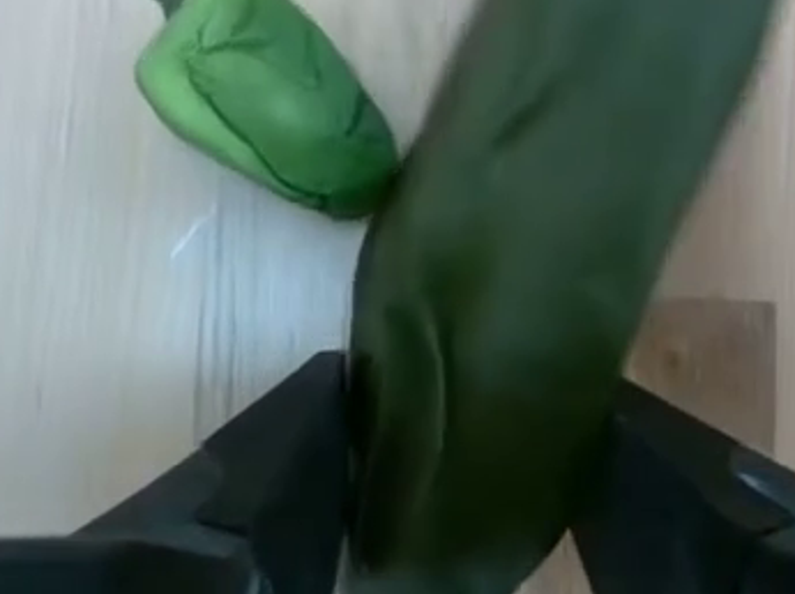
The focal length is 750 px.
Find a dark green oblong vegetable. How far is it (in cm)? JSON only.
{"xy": [561, 277], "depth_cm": 8.8}
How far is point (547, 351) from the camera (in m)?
0.087
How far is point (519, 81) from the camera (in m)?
0.093
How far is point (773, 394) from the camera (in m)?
0.110
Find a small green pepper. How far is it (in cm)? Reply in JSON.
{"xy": [270, 88], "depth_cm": 9.8}
